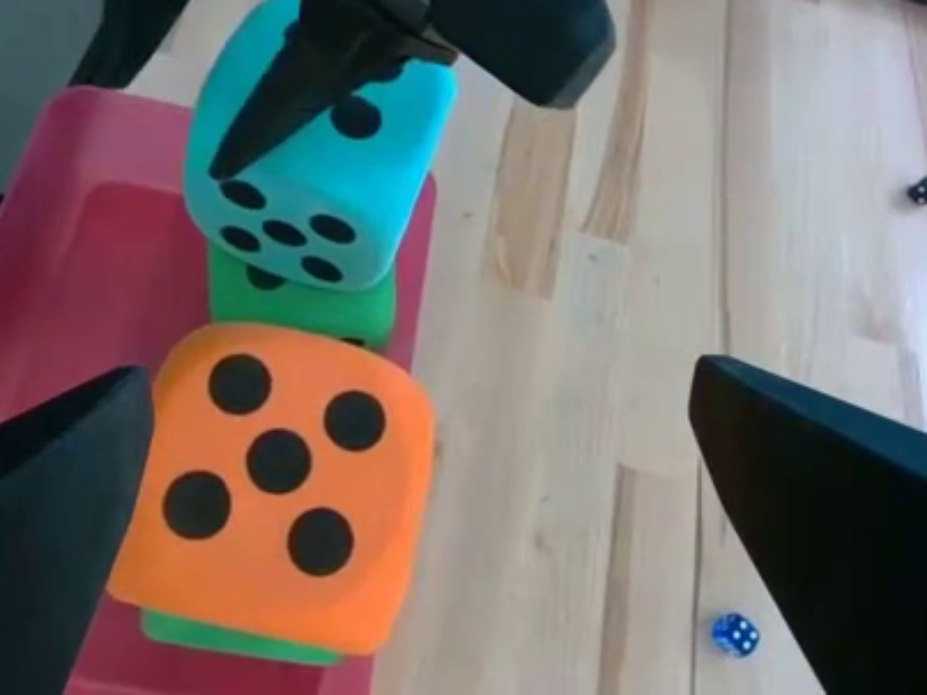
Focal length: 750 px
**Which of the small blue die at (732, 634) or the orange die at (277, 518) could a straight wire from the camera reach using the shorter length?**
The orange die

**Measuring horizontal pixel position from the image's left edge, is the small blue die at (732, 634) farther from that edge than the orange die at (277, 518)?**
Yes

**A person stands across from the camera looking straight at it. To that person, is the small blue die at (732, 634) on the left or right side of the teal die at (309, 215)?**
Left

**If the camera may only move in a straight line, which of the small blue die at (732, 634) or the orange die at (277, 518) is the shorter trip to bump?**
The orange die

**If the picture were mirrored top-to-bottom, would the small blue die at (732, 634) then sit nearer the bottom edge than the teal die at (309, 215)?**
No

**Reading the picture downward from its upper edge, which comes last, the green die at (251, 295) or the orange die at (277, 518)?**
The orange die

